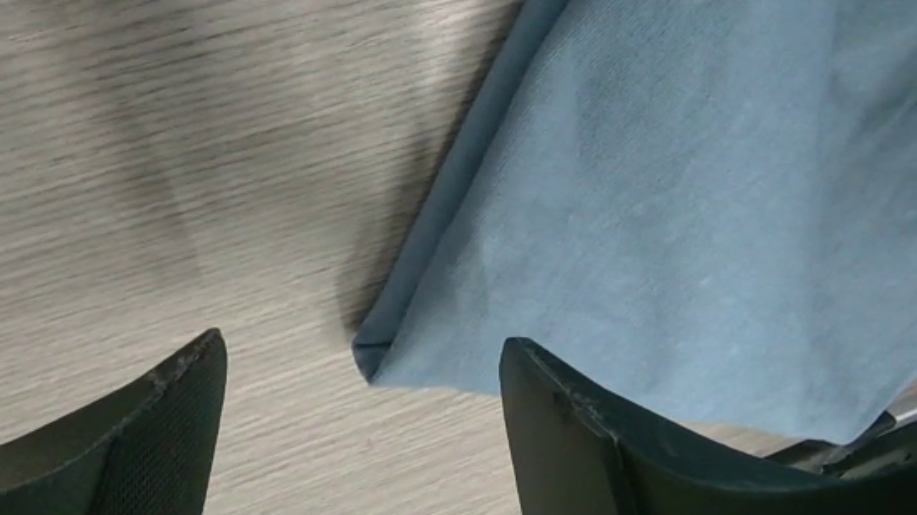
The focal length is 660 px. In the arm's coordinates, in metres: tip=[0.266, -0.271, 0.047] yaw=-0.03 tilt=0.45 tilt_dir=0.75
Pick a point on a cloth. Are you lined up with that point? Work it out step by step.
Cloth: pixel (674, 198)
Where the gripper would land: (327, 268)
Gap right in the image ≈ 0.084 m
Gap up in the image ≈ 0.021 m
Image right, in the arm's axes = (cos(yaw), sin(yaw)) = (cos(-0.03), sin(-0.03)) = (1.000, -0.030)
Image up, in the arm's axes = (-sin(yaw), cos(yaw)) = (0.030, 1.000)
Move = gap right · image right + gap up · image up = 0.084 · (1.000, -0.030) + 0.021 · (0.030, 1.000) = (0.085, 0.018) m
New position = tip + move = (0.266, -0.271) + (0.085, 0.018) = (0.351, -0.253) m
Length of the move = √(0.085² + 0.018²) = 0.087 m
Lined up (within 0.02 m)? 0.087 ≥ 0.02, so no
